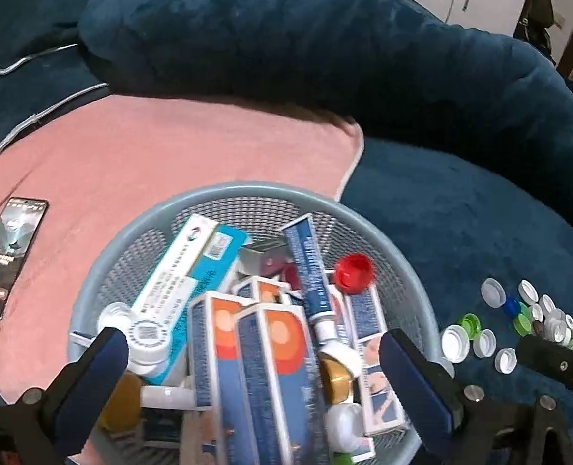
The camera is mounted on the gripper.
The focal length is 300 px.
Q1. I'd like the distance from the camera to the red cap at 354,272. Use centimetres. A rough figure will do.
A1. 22

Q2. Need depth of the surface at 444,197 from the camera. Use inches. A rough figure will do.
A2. 18

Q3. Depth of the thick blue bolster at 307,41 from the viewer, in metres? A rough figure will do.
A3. 0.41

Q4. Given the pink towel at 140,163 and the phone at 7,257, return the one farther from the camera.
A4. pink towel

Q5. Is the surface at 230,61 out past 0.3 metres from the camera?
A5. Yes

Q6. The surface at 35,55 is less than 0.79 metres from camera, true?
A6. Yes

